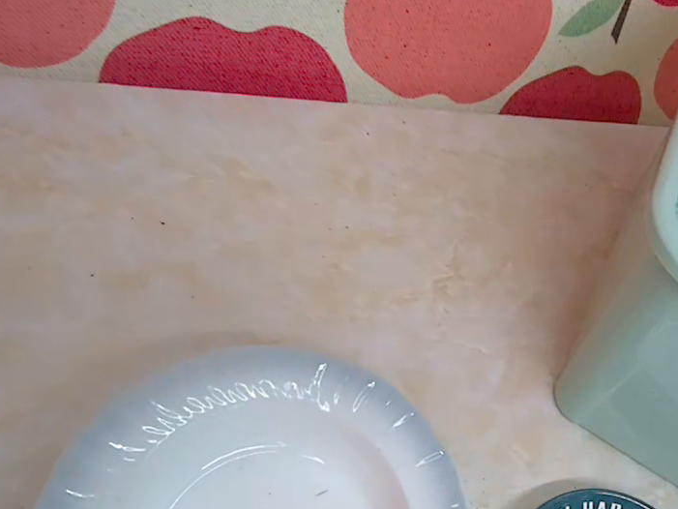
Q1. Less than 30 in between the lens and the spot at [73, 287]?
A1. yes

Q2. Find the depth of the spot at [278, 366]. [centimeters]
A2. Somewhere near 40.7 cm.

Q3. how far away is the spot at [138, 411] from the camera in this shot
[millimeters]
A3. It's about 381 mm away.

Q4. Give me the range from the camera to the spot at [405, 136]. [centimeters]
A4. About 60.5 cm.

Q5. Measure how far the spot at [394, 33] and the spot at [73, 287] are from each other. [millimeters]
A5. Looks like 310 mm.

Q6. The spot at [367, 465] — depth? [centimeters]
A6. Around 39.9 cm.

